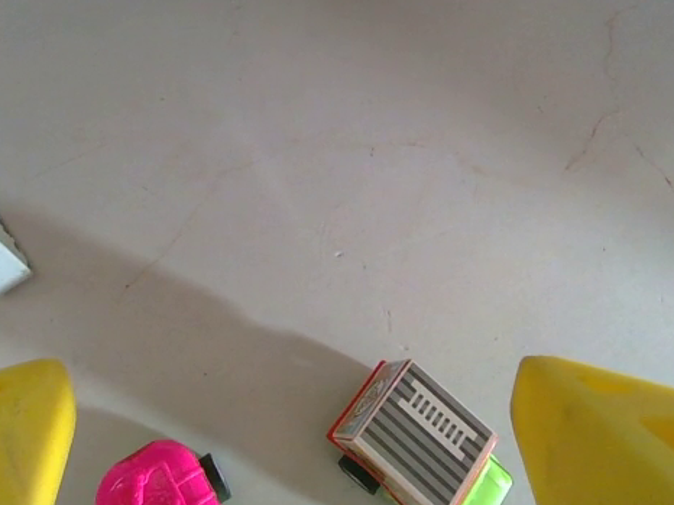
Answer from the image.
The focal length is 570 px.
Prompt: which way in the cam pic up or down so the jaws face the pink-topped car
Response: Down

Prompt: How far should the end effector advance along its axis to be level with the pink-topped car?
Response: 0.016 m

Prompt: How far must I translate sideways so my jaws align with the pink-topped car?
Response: 0.029 m to the left

